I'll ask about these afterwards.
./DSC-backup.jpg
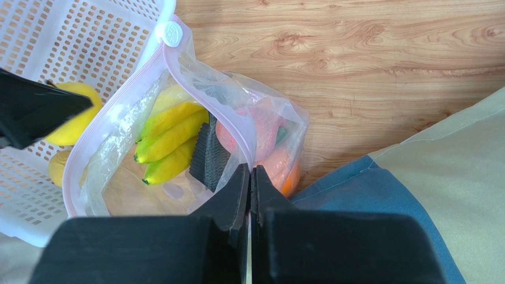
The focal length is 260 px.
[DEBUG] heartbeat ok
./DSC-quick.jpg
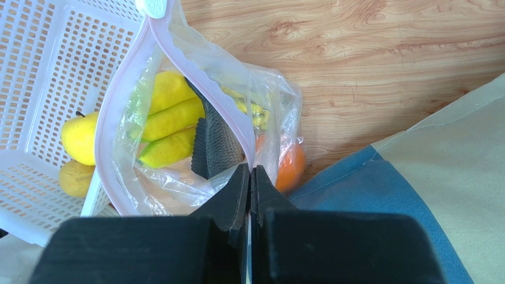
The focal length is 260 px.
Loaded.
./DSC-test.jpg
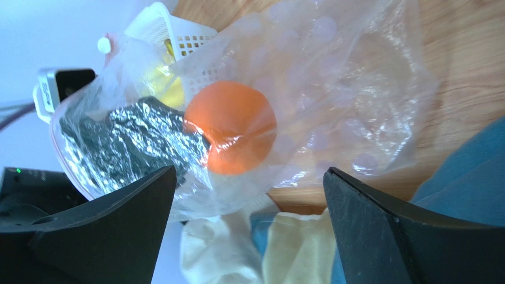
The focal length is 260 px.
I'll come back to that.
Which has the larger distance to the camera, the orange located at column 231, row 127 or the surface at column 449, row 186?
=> the orange located at column 231, row 127
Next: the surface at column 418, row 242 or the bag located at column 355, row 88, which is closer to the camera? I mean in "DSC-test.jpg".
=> the surface at column 418, row 242
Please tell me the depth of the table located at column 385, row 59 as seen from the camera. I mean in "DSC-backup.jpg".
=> 36.0 centimetres
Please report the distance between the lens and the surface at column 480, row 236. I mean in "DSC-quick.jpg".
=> 18.4 centimetres
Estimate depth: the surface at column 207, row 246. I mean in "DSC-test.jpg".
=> 45.2 centimetres
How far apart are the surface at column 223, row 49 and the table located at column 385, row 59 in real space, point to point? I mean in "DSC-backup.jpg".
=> 23.5 centimetres
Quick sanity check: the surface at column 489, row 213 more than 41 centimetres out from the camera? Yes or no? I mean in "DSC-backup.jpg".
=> no
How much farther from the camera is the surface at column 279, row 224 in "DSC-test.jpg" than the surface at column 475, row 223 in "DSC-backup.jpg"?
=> 16.4 centimetres
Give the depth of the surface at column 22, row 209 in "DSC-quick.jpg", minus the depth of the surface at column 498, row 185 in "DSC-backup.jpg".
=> 12.2 centimetres
